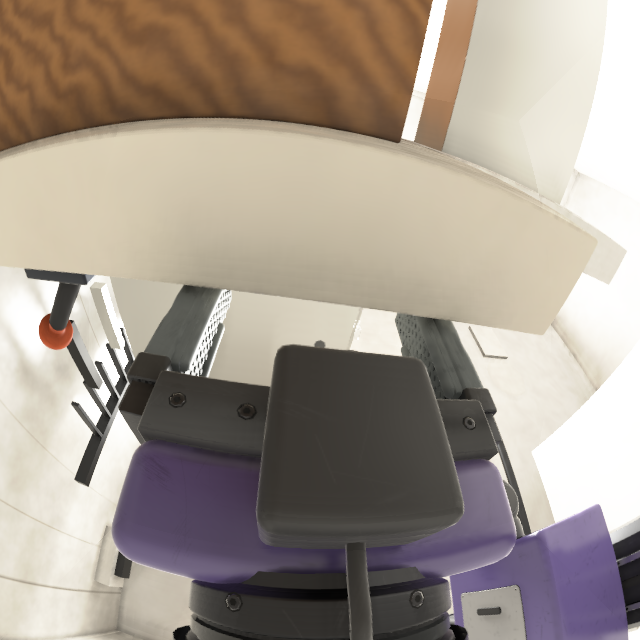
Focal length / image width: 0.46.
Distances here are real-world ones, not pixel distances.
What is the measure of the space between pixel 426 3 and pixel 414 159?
0.472 feet

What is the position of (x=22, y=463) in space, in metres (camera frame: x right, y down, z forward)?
(-1.094, 0.527, 0.586)

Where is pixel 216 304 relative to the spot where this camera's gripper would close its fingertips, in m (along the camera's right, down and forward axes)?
(-0.042, 0.010, -0.041)

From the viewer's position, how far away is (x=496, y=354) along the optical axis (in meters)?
3.52

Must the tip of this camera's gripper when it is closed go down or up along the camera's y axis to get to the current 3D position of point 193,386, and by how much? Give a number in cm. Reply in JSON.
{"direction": "down", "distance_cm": 3.3}

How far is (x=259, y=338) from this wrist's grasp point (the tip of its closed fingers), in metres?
0.56

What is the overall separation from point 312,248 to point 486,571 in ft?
1.66

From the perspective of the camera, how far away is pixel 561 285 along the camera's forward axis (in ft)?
0.34

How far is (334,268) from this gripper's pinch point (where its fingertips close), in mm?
55

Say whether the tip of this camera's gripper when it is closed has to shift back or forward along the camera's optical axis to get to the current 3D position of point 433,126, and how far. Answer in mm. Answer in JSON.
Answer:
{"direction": "forward", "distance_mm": 266}

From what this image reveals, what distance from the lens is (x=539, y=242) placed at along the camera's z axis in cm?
9.3

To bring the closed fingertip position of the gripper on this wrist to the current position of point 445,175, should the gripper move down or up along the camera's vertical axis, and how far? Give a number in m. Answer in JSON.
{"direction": "up", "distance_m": 0.030}

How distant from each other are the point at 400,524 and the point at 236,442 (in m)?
0.04

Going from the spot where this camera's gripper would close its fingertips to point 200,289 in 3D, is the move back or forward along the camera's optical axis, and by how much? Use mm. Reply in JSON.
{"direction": "back", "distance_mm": 42}

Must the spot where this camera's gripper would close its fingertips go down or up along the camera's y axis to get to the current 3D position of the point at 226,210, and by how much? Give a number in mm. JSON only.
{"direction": "up", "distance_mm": 19}

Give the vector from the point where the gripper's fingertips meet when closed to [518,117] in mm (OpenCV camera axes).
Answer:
(341, -331, 181)

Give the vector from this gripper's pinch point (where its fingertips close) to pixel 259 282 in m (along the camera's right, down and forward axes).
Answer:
(-0.022, 0.003, -0.051)

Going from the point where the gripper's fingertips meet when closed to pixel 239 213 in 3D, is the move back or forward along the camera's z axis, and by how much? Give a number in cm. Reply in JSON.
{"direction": "back", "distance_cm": 6.8}

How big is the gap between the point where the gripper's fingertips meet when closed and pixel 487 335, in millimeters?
4426

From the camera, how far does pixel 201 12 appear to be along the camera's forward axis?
0.10 meters
